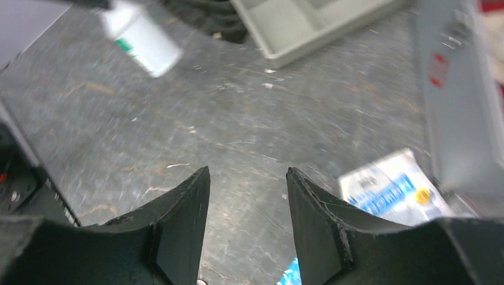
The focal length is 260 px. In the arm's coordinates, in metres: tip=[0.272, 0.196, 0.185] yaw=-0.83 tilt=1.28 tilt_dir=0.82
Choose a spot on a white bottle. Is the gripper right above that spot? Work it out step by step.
White bottle: pixel (130, 28)
Where the gripper would land: (283, 210)
Gap right in the picture ~ -0.128 m
Gap up in the picture ~ 0.161 m
Picture right, in the arm's axes = (cos(yaw), sin(yaw)) = (cos(-0.83), sin(-0.83)) = (0.675, -0.738)
Picture up, in the arm's axes = (-sin(yaw), cos(yaw)) = (0.738, 0.675)
Move = gap right * picture right + gap up * picture up = -0.128 * (0.675, -0.738) + 0.161 * (0.738, 0.675) = (0.032, 0.203) m
New position = tip + move = (0.272, 0.196) + (0.032, 0.203) = (0.304, 0.399) m
Length of the move = sqrt(0.032**2 + 0.203**2) = 0.206 m
Lined up (within 0.02 m)? 0.206 >= 0.02, so no
